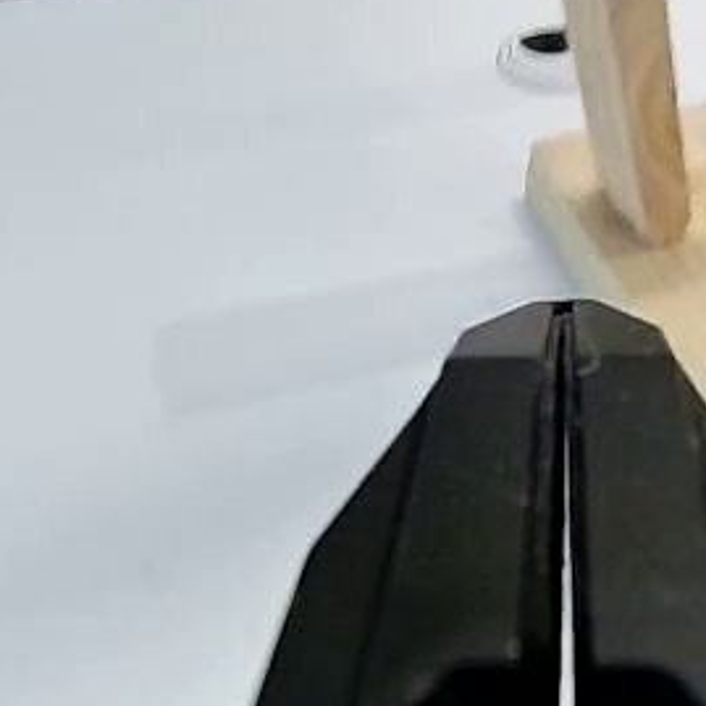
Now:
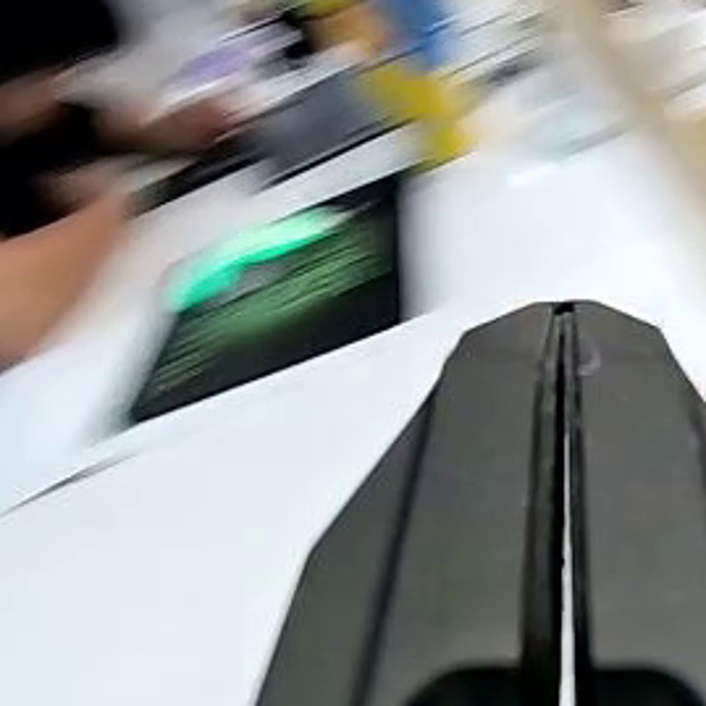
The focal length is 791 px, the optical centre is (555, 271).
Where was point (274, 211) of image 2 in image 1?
out of view
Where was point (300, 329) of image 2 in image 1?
out of view
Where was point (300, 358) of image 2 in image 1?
out of view
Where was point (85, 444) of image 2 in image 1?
out of view
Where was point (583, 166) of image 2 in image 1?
out of view
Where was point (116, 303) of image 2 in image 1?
out of view
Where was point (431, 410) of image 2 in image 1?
on the gripper
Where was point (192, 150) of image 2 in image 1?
out of view
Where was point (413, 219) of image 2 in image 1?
out of view
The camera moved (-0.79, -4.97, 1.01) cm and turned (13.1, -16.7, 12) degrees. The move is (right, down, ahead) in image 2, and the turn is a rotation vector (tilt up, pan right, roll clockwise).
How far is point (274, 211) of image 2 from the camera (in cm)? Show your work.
In image 1: out of view, so can't triangulate
Depth by eye ≈ 78.7 cm
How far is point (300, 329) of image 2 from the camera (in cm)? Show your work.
In image 1: out of view, so can't triangulate
Depth by eye ≈ 55.5 cm
